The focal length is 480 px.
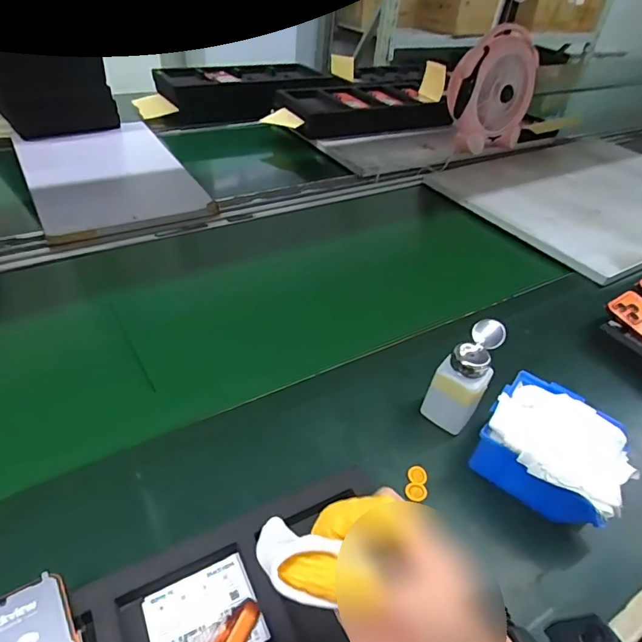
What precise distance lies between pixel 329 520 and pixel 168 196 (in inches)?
29.86

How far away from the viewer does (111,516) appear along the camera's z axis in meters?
0.45

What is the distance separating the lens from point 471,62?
1017 millimetres

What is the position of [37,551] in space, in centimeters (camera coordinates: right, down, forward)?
(-25.2, 20.5, 42.3)

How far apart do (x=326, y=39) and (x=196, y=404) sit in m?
2.10

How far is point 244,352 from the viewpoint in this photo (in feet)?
2.77

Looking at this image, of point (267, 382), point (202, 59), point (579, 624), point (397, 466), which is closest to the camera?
point (579, 624)

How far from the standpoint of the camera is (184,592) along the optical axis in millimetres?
392

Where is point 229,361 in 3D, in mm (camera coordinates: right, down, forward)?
(-164, 72, 849)

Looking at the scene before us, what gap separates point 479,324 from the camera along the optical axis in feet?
1.67

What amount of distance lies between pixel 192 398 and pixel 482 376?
53.7cm

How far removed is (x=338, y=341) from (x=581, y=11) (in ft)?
7.88

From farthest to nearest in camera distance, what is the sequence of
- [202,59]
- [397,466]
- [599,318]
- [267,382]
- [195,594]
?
[202,59], [267,382], [599,318], [397,466], [195,594]

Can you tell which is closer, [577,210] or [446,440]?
[446,440]

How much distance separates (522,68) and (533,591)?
1028mm

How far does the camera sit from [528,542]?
1.532 ft

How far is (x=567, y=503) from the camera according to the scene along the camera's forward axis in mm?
449

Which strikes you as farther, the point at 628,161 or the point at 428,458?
the point at 628,161

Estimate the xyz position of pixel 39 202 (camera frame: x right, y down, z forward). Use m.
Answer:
(-0.471, -0.197, 0.796)

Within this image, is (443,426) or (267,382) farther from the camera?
(267,382)

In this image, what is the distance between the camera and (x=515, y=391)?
1.753ft

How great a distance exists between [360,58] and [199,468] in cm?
218.1

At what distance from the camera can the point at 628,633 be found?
0.40 m
